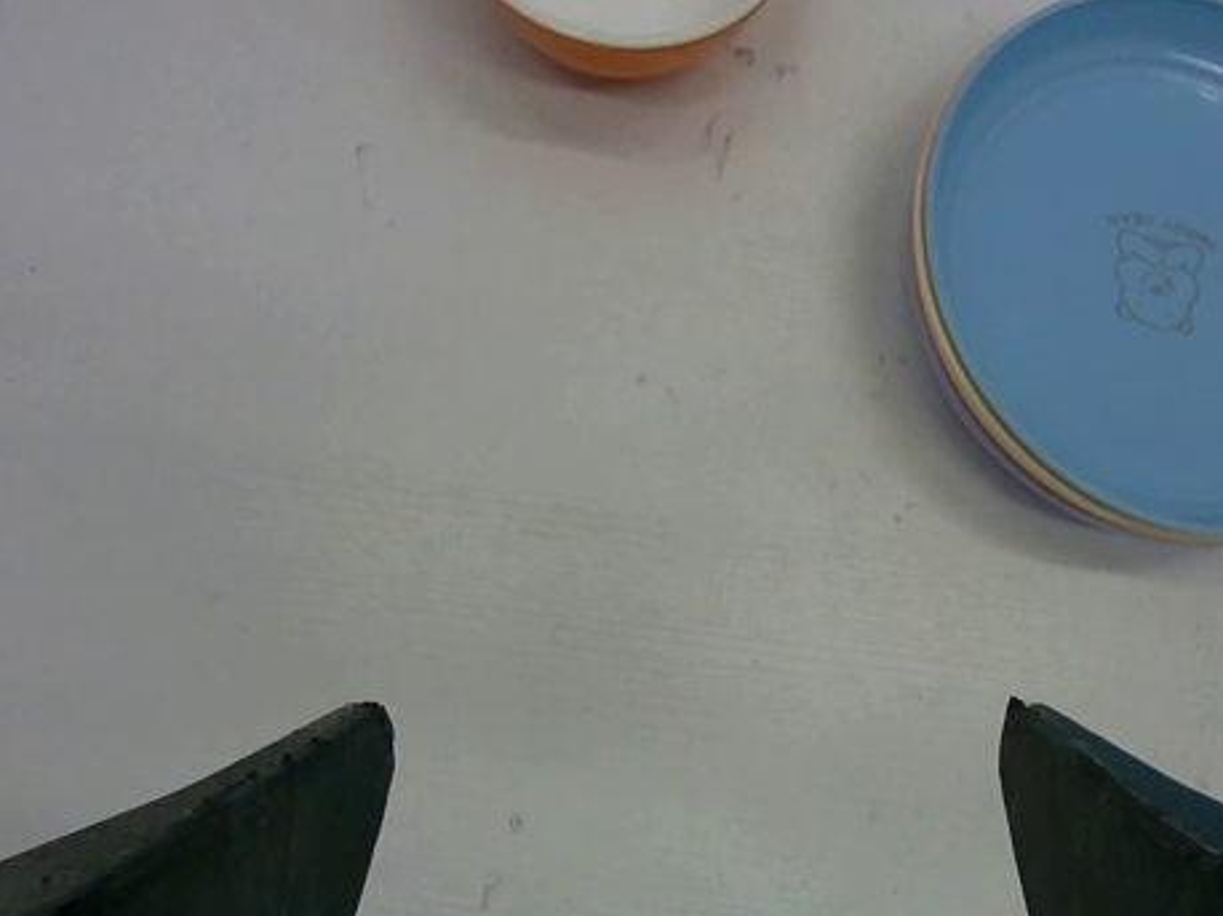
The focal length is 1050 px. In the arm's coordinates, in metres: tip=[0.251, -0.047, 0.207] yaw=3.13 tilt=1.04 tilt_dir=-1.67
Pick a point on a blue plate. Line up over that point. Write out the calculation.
Blue plate: at (1181, 252)
Going straight down, the gripper lands at: (619, 794)
Error right in the picture ≈ 0.197 m
Error up in the picture ≈ 0.193 m
Picture right, in the arm's axes = (cos(yaw), sin(yaw)) = (cos(3.13), sin(3.13)) = (-1.000, 0.012)
Picture up, in the arm's axes = (-sin(yaw), cos(yaw)) = (-0.012, -1.000)
Move = error right * picture right + error up * picture up = 0.197 * (-1.000, 0.012) + 0.193 * (-0.012, -1.000) = (-0.199, -0.191) m
Target = tip + move = (0.251, -0.047) + (-0.199, -0.191) = (0.052, -0.238) m
Length of the move = sqrt((-0.199)^2 + (-0.191)^2) = 0.276 m
Lined up already (within 0.02 m)? 0.276 >= 0.02, so no
